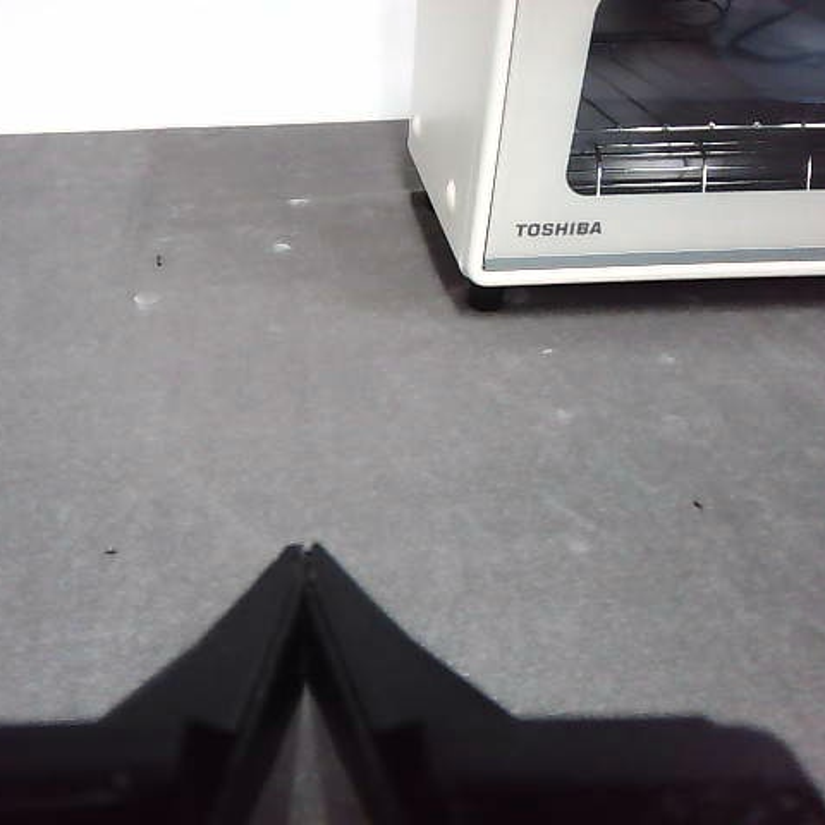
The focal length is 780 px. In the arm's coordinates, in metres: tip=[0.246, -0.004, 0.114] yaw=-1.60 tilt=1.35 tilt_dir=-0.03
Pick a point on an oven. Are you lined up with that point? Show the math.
Oven: pixel (531, 140)
Going straight down, the gripper lands: below the picture
Error right in the picture ≈ 0.099 m
Error up in the picture ≈ 0.269 m
Picture right, in the arm's axes = (cos(yaw), sin(yaw)) = (cos(-1.60), sin(-1.60)) = (-0.029, -1.000)
Picture up, in the arm's axes = (-sin(yaw), cos(yaw)) = (1.000, -0.029)
Move = error right × picture right + error up × picture up = 0.099 × (-0.029, -1.000) + 0.269 × (1.000, -0.029) = (0.266, -0.107) m
Target = tip + move = (0.246, -0.004) + (0.266, -0.107) = (0.512, -0.111) m
Distance to move = √(0.266² + (-0.107)²) = 0.287 m
Lined up (within 0.02 m)? 0.287 ≥ 0.02, so no
